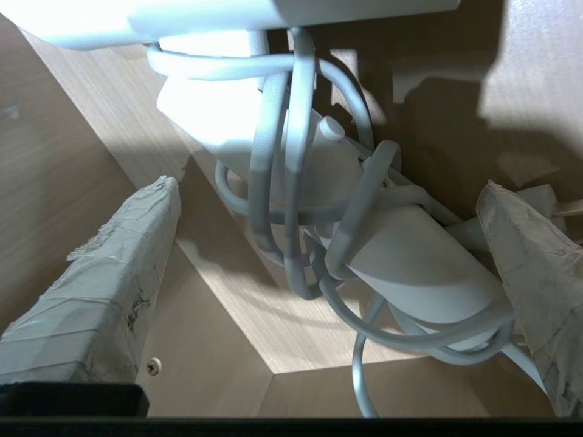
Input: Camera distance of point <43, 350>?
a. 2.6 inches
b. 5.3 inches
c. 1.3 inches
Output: a
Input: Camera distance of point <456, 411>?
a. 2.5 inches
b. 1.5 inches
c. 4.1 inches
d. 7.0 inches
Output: d
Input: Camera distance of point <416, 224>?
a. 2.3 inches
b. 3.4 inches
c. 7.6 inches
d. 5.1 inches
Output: d
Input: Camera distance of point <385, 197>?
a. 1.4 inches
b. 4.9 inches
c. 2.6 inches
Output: b
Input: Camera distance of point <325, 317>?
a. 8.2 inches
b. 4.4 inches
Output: a
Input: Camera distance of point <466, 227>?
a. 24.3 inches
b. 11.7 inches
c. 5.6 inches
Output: c
